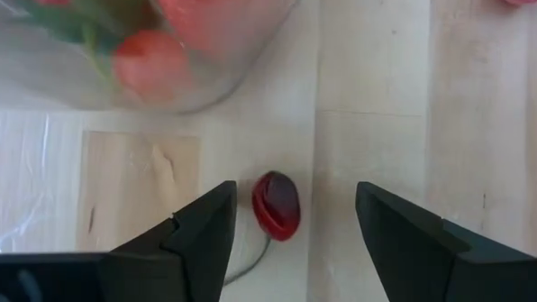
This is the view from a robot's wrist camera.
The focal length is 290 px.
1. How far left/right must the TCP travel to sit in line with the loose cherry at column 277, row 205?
8 millimeters to the left, roughly.
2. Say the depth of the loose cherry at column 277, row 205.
98 millimeters or so.
